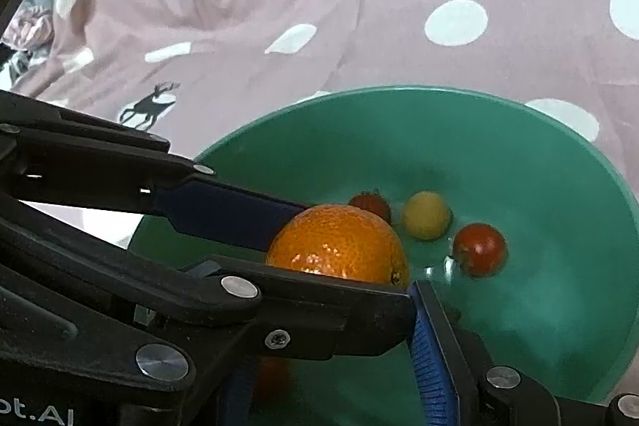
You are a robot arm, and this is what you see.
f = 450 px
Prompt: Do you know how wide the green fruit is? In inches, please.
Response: 1.1 inches

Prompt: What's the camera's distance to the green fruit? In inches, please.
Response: 9.7 inches

